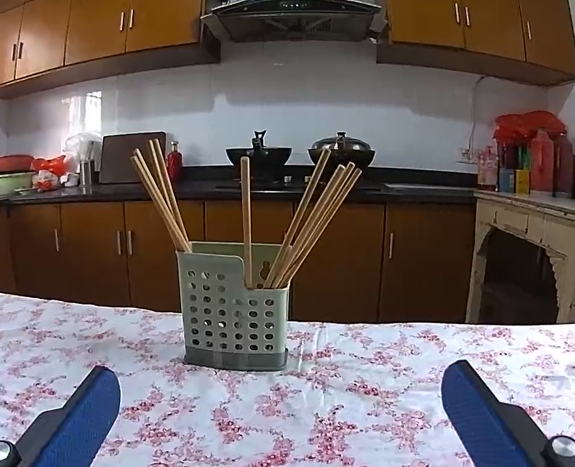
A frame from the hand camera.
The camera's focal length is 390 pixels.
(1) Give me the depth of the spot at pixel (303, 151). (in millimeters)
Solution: approximately 2095 millimeters
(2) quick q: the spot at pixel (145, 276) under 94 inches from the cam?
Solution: yes
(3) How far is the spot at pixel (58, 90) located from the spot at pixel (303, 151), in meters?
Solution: approximately 1.685 meters
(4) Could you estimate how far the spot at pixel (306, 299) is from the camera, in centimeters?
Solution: approximately 165.1 centimeters
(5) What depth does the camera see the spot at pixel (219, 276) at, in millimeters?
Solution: approximately 426 millimeters
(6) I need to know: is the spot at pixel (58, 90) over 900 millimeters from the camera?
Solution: yes
